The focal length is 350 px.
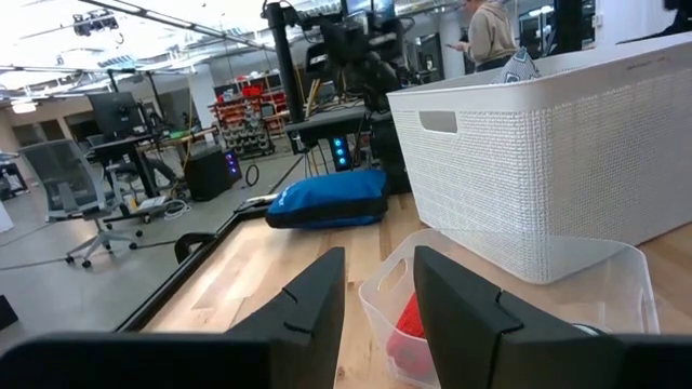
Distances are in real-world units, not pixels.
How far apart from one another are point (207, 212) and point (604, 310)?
4.261 meters

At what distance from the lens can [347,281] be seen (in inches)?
18.54

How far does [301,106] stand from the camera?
1.236 meters

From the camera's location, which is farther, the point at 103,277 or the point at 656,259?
the point at 103,277

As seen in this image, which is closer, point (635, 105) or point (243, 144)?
point (635, 105)

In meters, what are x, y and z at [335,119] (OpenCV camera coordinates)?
(-0.044, -0.258, 1.152)

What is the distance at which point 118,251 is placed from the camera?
358.0 centimetres

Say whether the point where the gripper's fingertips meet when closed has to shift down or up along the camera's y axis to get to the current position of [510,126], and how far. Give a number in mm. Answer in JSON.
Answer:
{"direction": "up", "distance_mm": 85}

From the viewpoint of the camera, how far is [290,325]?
60 mm

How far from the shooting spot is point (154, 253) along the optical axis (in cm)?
331.6

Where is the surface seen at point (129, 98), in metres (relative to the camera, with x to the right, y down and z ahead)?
(-2.387, -1.075, 3.764)

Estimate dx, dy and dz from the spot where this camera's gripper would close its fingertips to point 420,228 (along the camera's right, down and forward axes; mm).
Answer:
(107, 32, 470)

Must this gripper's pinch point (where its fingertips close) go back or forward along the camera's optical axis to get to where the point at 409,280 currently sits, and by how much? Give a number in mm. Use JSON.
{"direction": "forward", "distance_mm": 254}

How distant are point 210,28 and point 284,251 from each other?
19.365 feet

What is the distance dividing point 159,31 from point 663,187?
6.378 m

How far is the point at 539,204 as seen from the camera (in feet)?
1.110

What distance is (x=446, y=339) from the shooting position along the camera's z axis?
8.1 centimetres

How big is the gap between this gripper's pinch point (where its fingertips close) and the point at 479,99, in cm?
28.3

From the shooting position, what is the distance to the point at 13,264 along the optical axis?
367.9cm

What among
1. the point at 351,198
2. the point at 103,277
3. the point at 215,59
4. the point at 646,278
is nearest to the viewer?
the point at 646,278

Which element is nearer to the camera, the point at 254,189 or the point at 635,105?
the point at 635,105

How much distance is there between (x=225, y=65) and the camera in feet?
18.349

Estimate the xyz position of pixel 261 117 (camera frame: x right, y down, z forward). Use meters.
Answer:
(-1.413, -1.294, 5.613)

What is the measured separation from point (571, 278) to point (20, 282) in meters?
4.499

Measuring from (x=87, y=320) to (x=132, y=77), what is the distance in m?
4.200

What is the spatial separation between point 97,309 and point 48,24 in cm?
463.1

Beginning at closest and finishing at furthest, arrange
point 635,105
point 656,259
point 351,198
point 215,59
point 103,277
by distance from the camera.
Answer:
point 635,105, point 656,259, point 351,198, point 103,277, point 215,59
